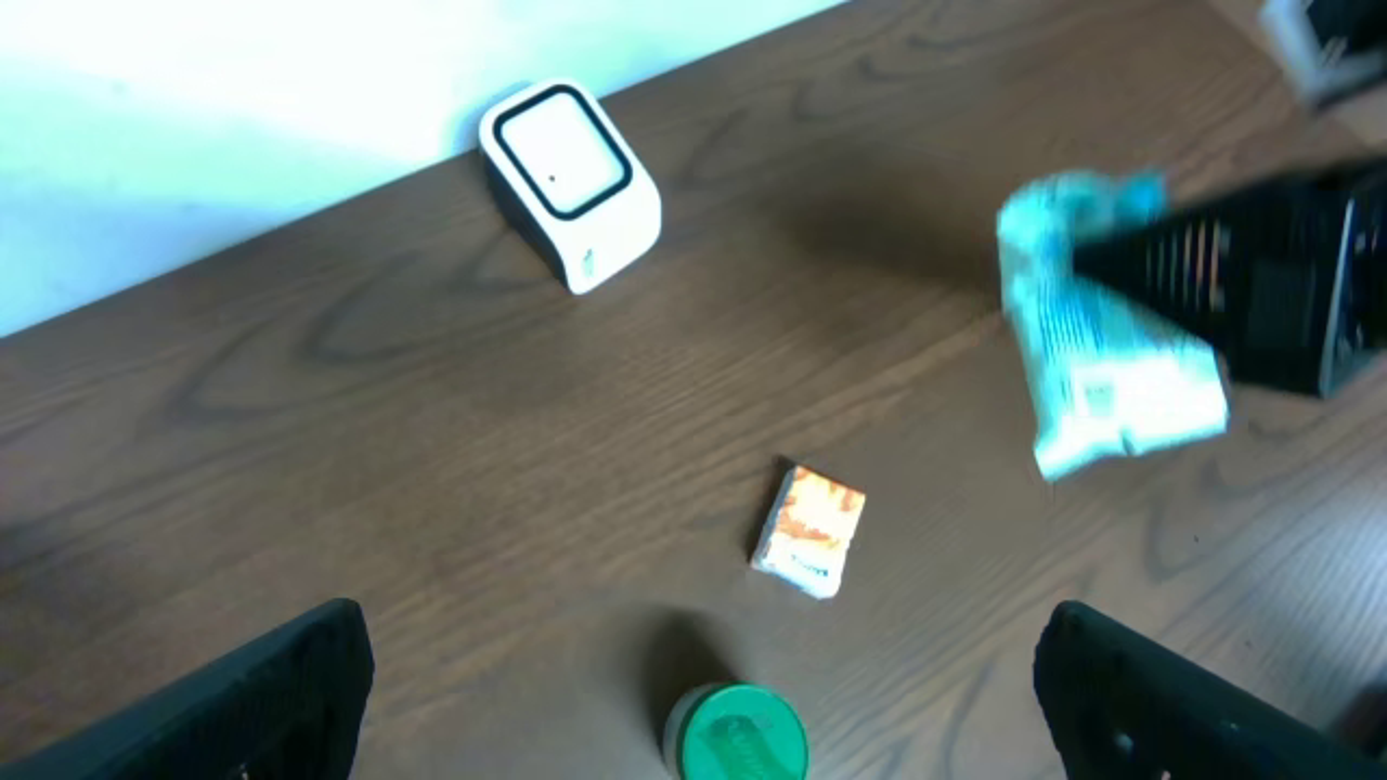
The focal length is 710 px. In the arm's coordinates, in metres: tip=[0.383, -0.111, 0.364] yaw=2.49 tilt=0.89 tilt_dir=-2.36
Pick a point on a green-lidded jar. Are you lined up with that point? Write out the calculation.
Green-lidded jar: at (733, 729)
Spot straight below the gripper: (596, 689)
Offset right in the picture ≈ 0.067 m
Offset up in the picture ≈ -0.019 m
Picture right, in the arm's axes = (cos(yaw), sin(yaw)) = (cos(2.49), sin(2.49)) = (-0.795, 0.606)
Picture up, in the arm's axes = (-sin(yaw), cos(yaw)) = (-0.606, -0.795)
Move = offset right · picture right + offset up · picture up = 0.067 · (-0.795, 0.606) + (-0.019) · (-0.606, -0.795) = (-0.042, 0.056) m
Goal = tip + move = (0.383, -0.111) + (-0.042, 0.056) = (0.341, -0.055) m
Length of the move = √((-0.042)² + 0.056²) = 0.070 m
Lined up (within 0.02 m)? 0.070 ≥ 0.02, so no
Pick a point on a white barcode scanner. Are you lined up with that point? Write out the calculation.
White barcode scanner: at (571, 183)
Spot straight below the gripper: (596, 689)
Offset right in the picture ≈ -0.040 m
Offset up in the picture ≈ 0.316 m
Picture right, in the arm's axes = (cos(yaw), sin(yaw)) = (cos(2.49), sin(2.49)) = (-0.795, 0.606)
Picture up, in the arm's axes = (-sin(yaw), cos(yaw)) = (-0.606, -0.795)
Move = offset right · picture right + offset up · picture up = -0.040 · (-0.795, 0.606) + 0.316 · (-0.606, -0.795) = (-0.160, -0.275) m
Goal = tip + move = (0.383, -0.111) + (-0.160, -0.275) = (0.223, -0.386) m
Length of the move = √((-0.160)² + (-0.275)²) = 0.318 m
Lined up (within 0.02 m)? 0.318 ≥ 0.02, so no
